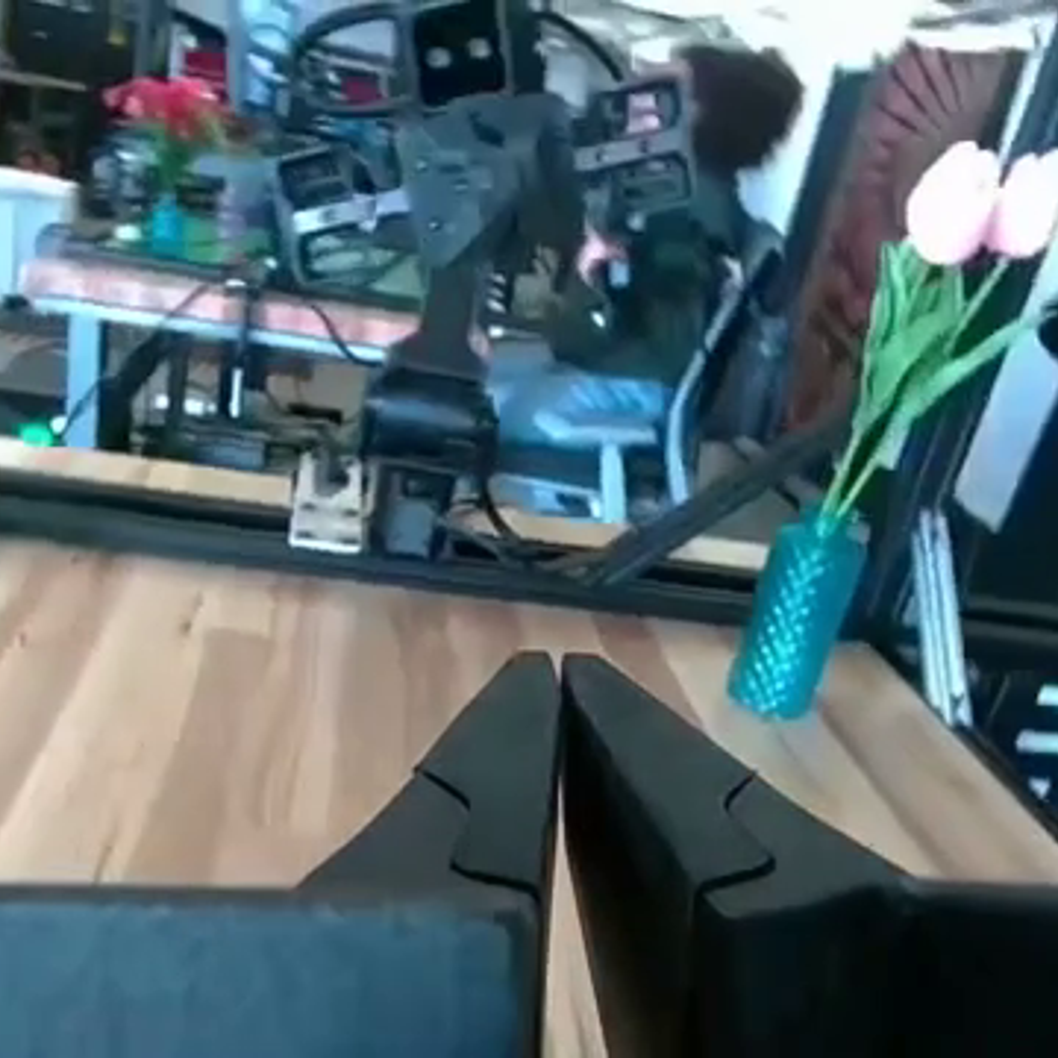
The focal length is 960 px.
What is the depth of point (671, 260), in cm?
194.2
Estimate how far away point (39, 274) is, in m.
1.61
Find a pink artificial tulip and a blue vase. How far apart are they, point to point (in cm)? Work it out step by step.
Pink artificial tulip: at (956, 192), depth ≈ 44.7 cm
Blue vase: at (818, 553), depth ≈ 56.8 cm
Gap across the image ≈ 17.4 cm
Depth gap = 56.8 − 44.7 = 12.1 cm
Total distance = √(gap across the image² + depth gap²) = √(17.4² + 12.1²) = 21.2 cm
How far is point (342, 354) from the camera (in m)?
1.66
